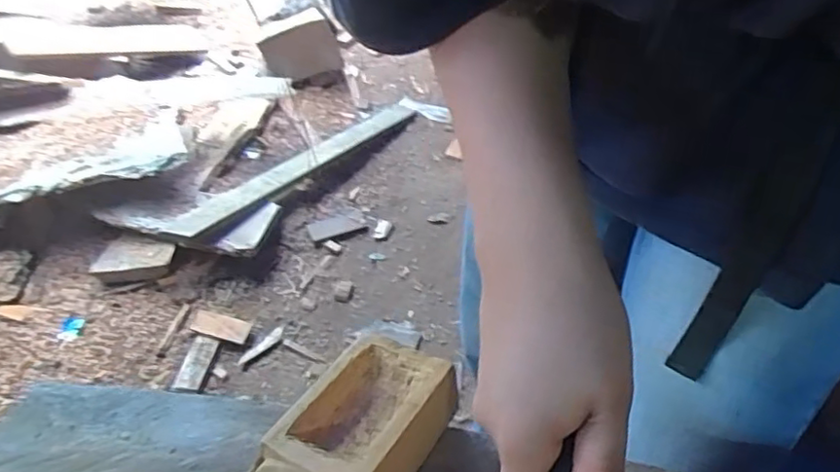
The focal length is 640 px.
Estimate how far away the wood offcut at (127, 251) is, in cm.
136.2
